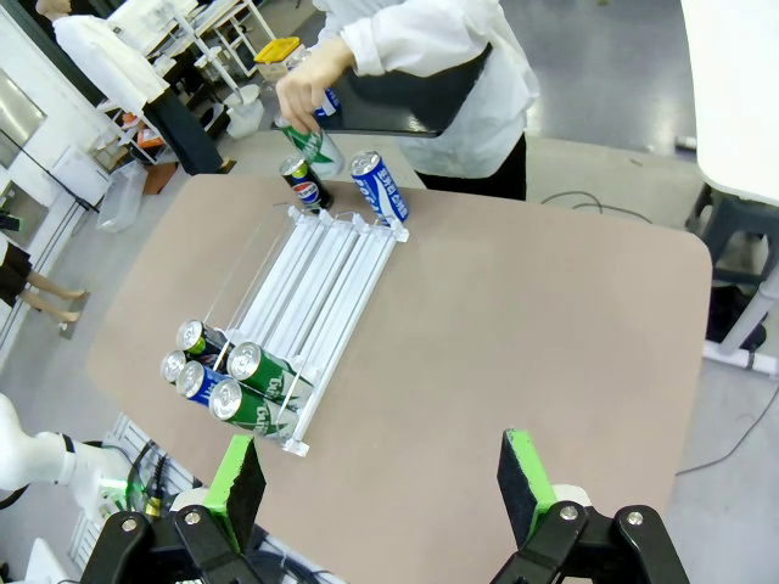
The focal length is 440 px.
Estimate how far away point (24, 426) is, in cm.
243.1
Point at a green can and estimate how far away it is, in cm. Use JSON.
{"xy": [236, 404], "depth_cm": 49.9}
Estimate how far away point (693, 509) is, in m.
1.03
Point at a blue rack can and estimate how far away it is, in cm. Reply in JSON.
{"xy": [377, 185], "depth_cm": 64.5}
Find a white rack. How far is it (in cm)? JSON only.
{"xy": [314, 264], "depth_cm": 74.0}
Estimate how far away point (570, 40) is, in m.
2.11
